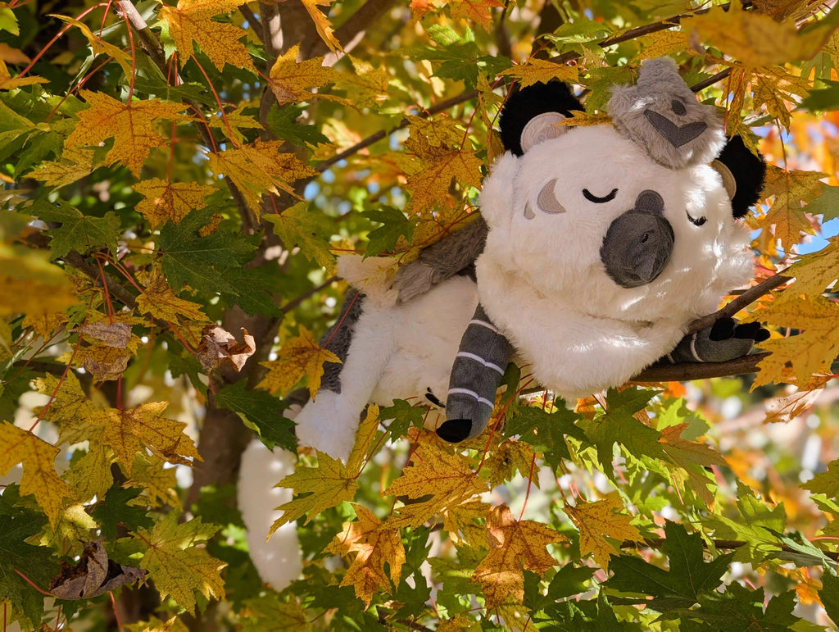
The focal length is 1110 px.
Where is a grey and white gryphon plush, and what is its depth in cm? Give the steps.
Location: (546, 273)
Edge pixels: (239, 491), (738, 138)
Size in pixels = sqrt((738 - 239)**2 + (491 - 138)**2) = 611 px
Physical size ~ 47.0 cm
Depth = focal length * physical size / size in pixels = 1110 * 47.0 / 611 = 85.4 cm
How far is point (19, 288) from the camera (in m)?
0.607
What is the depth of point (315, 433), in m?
0.992
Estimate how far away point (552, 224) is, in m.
0.838
